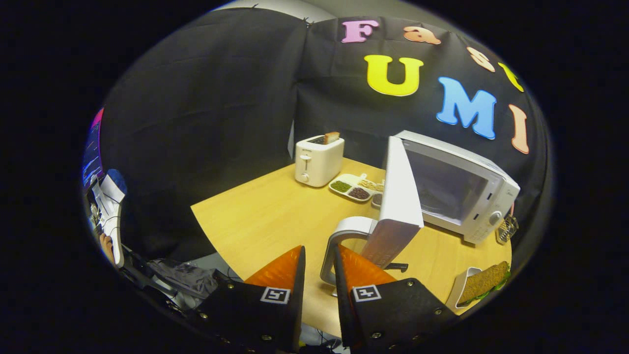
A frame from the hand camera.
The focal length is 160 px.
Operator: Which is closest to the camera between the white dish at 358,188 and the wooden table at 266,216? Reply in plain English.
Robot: In this photo, of the white dish at 358,188 and the wooden table at 266,216, the one closer to the camera is the wooden table.
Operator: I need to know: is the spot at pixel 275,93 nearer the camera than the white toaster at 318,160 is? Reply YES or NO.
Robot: NO
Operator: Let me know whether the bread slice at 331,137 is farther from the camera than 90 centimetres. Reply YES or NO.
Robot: NO
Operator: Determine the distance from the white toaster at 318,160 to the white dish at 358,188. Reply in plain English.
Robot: Measured point to point, the white toaster at 318,160 and the white dish at 358,188 are 19 centimetres apart.
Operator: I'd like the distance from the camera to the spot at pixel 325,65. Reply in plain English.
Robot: In camera coordinates, the spot at pixel 325,65 has a depth of 75 centimetres.
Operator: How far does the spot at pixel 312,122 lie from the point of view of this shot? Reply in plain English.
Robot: The estimated depth of the spot at pixel 312,122 from the camera is 100 centimetres.
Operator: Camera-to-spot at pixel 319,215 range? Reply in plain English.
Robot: From the lens, the spot at pixel 319,215 is about 46 centimetres away.
